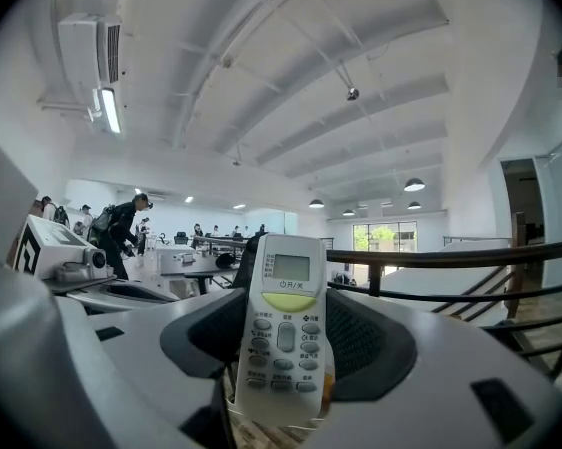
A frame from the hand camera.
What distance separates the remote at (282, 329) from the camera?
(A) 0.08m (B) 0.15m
(A) 0.08m
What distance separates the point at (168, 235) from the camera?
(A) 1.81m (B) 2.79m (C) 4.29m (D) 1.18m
(C) 4.29m
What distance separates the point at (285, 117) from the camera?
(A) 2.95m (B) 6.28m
(A) 2.95m
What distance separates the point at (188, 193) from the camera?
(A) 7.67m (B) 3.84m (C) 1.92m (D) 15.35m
(B) 3.84m
